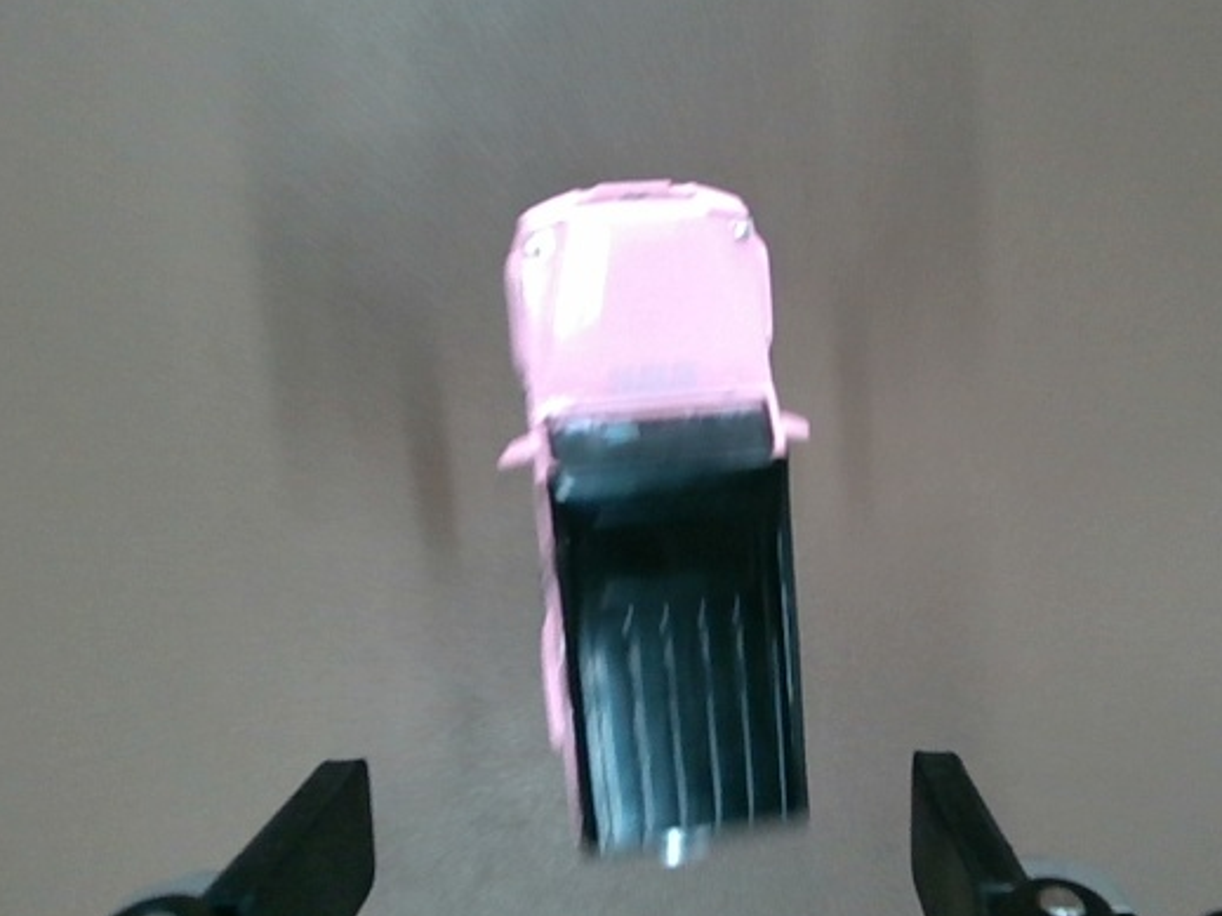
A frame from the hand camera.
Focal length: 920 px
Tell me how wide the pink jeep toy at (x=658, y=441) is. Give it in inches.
That'd be about 1.6 inches.

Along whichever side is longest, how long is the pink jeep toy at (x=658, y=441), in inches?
Somewhere around 5.2 inches.

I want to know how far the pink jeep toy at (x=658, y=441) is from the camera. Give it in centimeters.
Looks like 14.3 centimeters.

